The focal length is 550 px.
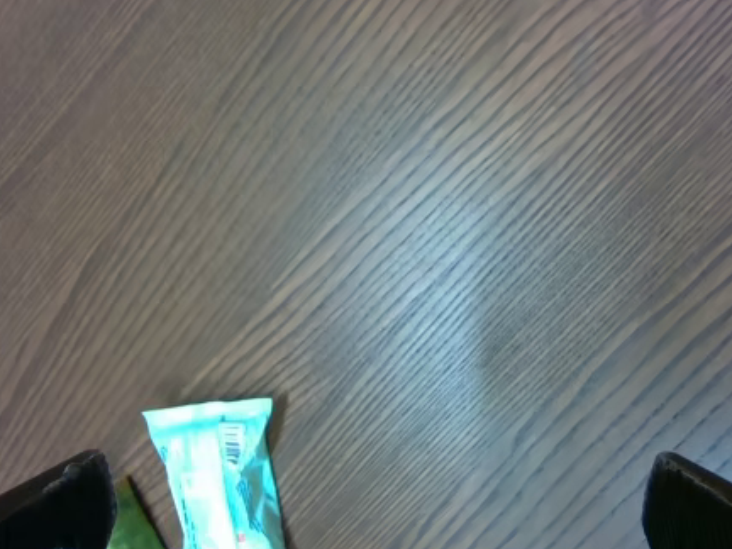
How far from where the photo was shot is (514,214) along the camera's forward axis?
1.014 ft

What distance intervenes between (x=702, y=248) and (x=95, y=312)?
1.269ft

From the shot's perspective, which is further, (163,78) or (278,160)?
(163,78)

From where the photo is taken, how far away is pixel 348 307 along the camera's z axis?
337 millimetres

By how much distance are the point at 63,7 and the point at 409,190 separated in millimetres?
303

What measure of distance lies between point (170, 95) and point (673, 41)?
0.312 m

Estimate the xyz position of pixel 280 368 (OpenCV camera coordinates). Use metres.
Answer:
(-0.054, 0.060, 0.350)

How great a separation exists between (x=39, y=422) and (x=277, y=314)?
210 millimetres

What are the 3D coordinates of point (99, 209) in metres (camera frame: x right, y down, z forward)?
(-0.191, -0.047, 0.396)

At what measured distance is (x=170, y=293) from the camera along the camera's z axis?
0.376 meters

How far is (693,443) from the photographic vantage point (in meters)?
0.279

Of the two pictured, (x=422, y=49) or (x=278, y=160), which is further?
(x=278, y=160)

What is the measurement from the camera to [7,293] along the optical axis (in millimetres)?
419

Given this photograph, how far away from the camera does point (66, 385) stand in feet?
1.313

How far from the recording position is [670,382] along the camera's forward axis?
0.283 meters

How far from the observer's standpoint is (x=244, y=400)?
336 millimetres

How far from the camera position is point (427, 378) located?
321 millimetres

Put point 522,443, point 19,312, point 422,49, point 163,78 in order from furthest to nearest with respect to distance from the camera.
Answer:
point 19,312 → point 163,78 → point 422,49 → point 522,443

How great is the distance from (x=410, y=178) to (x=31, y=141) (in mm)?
295

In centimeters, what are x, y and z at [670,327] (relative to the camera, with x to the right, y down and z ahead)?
(16.0, 2.8, 28.4)

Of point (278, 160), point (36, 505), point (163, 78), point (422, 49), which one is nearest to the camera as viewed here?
point (36, 505)

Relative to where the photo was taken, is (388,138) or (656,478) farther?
(388,138)

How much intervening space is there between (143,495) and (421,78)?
13.04 inches
